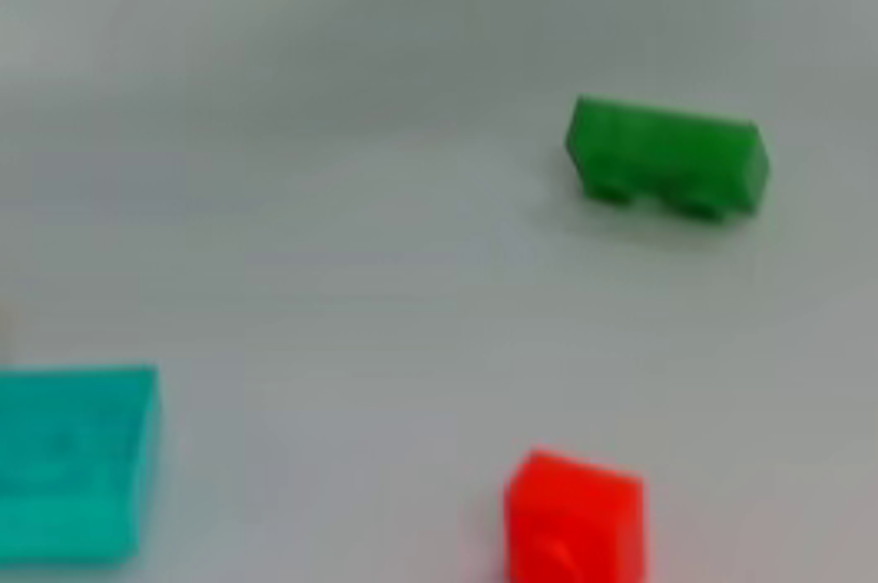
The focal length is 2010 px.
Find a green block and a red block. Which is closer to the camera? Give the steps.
Green block: pixel (697, 167), depth ≈ 34.1 cm
Red block: pixel (571, 518), depth ≈ 25.8 cm
Depths: 25.8 < 34.1
Closer: red block
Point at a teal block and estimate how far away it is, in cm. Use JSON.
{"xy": [34, 468], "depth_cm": 28.3}
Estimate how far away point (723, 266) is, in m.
0.334
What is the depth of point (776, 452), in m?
0.289
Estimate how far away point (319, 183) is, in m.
0.372
